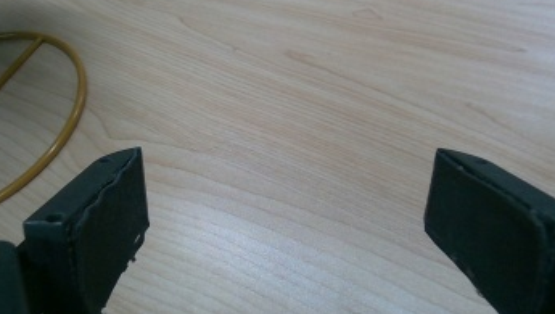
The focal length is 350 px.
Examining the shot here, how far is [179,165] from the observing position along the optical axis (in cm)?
20.7

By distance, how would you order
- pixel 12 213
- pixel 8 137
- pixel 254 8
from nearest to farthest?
pixel 12 213, pixel 8 137, pixel 254 8

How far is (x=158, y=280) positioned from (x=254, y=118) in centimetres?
10.9

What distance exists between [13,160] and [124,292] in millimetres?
122

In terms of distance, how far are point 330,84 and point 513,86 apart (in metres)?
0.114

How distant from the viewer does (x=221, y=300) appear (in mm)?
171

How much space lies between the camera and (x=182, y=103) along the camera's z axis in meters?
0.229

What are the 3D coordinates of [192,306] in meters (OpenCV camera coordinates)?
(-0.042, 0.073, 0.170)

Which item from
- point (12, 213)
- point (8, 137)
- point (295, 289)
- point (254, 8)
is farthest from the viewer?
point (254, 8)

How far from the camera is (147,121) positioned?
0.732 ft

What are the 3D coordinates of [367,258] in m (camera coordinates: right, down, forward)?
(0.044, 0.050, 0.179)

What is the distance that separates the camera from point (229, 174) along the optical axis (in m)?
0.203

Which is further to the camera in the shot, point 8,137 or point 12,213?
point 8,137

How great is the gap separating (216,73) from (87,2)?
14.9 centimetres

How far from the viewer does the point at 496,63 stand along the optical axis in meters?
0.236

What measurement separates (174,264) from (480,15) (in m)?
0.267

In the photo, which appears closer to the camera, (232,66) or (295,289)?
(295,289)

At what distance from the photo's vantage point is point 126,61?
24.9 centimetres

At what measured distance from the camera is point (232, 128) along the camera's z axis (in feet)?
0.717

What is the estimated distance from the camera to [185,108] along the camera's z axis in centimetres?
22.7

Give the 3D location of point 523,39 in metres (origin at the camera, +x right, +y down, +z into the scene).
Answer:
(0.167, -0.080, 0.245)

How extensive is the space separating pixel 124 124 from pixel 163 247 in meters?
0.088

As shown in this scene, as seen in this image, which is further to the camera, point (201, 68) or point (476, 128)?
point (201, 68)
